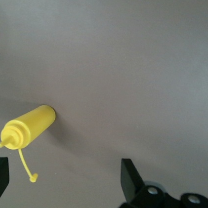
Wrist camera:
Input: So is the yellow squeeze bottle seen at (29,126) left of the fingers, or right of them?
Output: left
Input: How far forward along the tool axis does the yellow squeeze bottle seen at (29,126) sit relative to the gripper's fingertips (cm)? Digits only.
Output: 14.2
